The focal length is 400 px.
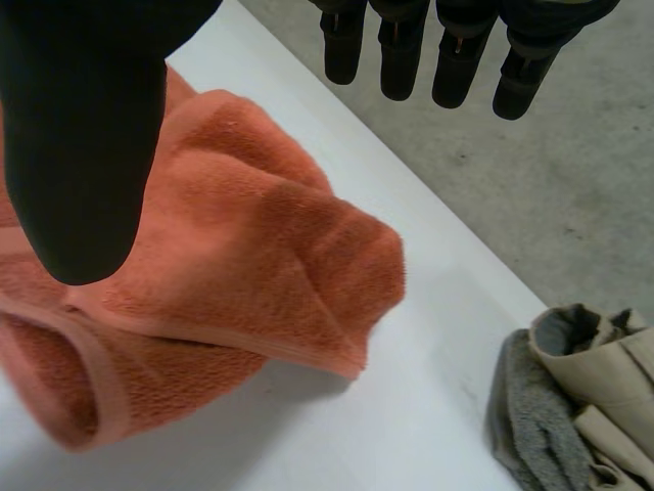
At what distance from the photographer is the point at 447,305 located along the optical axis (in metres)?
0.429

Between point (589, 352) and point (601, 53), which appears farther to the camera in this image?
point (601, 53)

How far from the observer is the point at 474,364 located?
1.244 ft

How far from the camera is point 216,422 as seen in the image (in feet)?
0.649

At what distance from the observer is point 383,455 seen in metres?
0.244

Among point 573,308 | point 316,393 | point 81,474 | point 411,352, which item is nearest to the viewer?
point 81,474

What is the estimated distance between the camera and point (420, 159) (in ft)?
2.334

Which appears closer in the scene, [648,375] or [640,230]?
[648,375]

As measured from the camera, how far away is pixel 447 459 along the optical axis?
27.3 centimetres

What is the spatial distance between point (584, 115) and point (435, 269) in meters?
0.340

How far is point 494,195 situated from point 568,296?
198 millimetres

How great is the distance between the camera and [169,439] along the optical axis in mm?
180

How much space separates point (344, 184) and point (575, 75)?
386mm

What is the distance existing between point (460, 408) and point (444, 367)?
0.119 ft

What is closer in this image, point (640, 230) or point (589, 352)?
point (589, 352)

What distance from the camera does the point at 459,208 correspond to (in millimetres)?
695

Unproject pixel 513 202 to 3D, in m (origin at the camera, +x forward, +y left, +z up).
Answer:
(0.649, -0.308, 0.065)

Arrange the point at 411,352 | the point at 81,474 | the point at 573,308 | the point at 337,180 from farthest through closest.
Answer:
the point at 337,180 → the point at 573,308 → the point at 411,352 → the point at 81,474

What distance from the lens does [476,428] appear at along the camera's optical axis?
31.5 centimetres

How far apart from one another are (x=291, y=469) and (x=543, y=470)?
185 millimetres

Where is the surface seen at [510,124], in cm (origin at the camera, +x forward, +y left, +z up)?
(62.8, -29.3, 18.5)

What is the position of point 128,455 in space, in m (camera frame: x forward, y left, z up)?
(0.166, 0.082, -0.089)

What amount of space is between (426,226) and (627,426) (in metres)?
0.343
